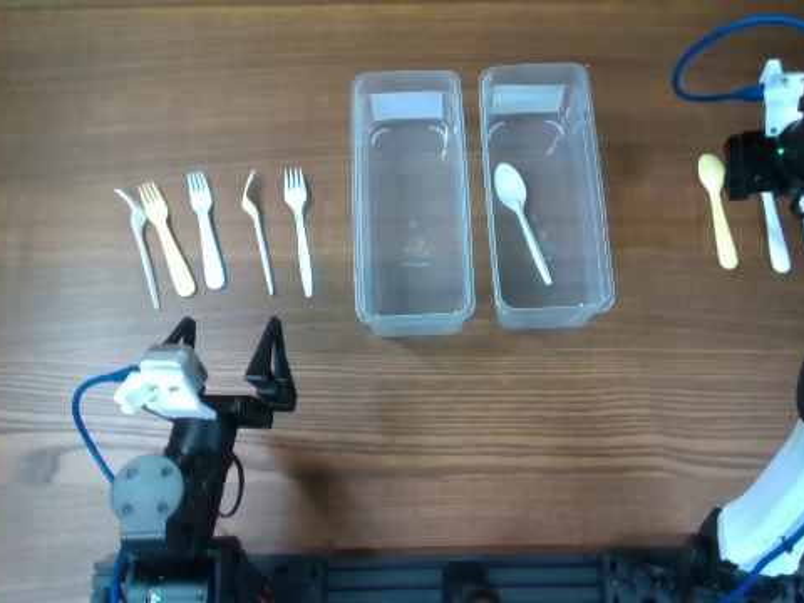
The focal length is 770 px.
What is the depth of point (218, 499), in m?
0.677
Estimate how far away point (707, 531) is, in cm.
71.9
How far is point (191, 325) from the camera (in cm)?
76.5
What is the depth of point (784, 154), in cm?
74.1
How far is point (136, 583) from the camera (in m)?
0.626
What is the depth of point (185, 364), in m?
0.759
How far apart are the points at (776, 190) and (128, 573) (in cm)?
71.1
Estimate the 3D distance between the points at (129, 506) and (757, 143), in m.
0.681
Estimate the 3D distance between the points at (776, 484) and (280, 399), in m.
0.426
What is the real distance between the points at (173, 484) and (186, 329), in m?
0.208
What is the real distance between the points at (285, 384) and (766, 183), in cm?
52.5
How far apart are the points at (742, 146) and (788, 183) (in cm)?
5.9
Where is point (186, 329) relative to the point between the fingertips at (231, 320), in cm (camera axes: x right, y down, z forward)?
-4.7, 0.8, 0.8
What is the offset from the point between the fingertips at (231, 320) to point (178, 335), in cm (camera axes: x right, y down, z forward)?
-5.1, 1.5, -0.4
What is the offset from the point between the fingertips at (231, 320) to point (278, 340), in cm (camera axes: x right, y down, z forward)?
5.0, 1.9, -2.0
